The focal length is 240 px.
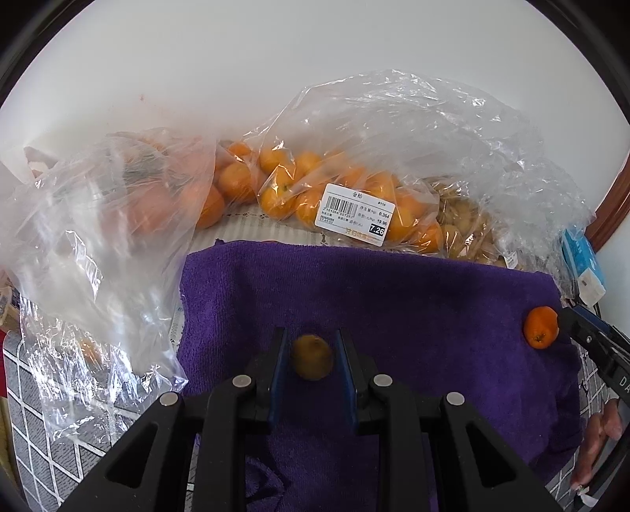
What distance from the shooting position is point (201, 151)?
16.9 centimetres

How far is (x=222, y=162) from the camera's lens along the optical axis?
7.38 inches

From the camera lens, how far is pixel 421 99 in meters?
0.159

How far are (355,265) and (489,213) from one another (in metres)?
0.171

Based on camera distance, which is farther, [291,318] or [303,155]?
[303,155]

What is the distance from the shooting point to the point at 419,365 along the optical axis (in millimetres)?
144

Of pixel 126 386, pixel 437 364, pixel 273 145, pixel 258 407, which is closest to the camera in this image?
pixel 258 407

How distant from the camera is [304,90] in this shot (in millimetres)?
151

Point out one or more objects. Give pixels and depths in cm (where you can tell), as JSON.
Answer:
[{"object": "loose clear bag", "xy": [98, 244]}, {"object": "purple towel", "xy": [393, 291], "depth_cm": 15.8}, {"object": "small brown-green fruit", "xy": [311, 356], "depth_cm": 12.6}]

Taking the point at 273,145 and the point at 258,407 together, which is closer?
the point at 258,407

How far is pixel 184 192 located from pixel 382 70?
0.175 m

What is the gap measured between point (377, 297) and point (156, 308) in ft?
0.459

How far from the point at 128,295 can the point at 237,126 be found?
197mm

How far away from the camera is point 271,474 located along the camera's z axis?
94mm

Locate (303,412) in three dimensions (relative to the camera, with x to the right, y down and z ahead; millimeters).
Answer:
(-4, 80, 121)

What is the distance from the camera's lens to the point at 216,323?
0.112 meters

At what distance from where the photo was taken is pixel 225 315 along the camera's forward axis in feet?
0.382

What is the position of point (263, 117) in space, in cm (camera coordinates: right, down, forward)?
(-4.9, -15.9, 20.9)
